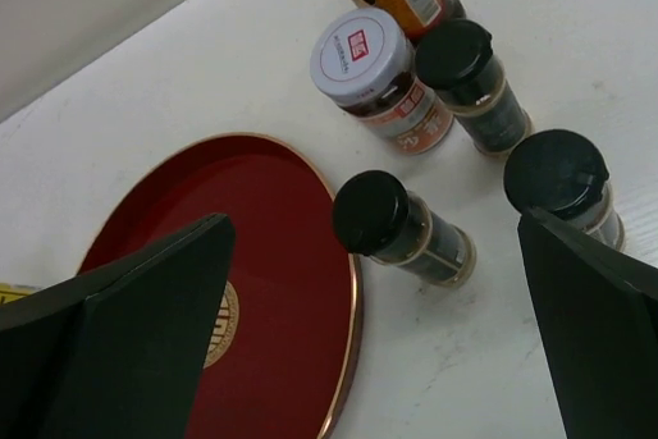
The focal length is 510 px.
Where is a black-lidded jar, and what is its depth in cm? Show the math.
Pixel: (384, 223)
Edge pixels: (380, 263), (425, 206)
Span in pixels = √((425 − 380)² + (263 − 206)²) = 73 px
Actual span ≈ 3.6 cm
Distance = focal length × actual span / span in pixels = 510 × 3.6 / 73 = 25.2 cm
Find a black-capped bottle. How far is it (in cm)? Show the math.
Pixel: (556, 172)
Edge pixels: (509, 157), (612, 197)
Span in pixels = √((612 − 509)² + (197 − 157)²) = 110 px
Actual span ≈ 4.4 cm
Distance = focal length × actual span / span in pixels = 510 × 4.4 / 110 = 20.4 cm
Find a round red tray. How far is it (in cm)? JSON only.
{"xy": [279, 366], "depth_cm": 34.4}
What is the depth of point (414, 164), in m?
0.36
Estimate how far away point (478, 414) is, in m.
0.28
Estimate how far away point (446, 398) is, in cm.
28.9
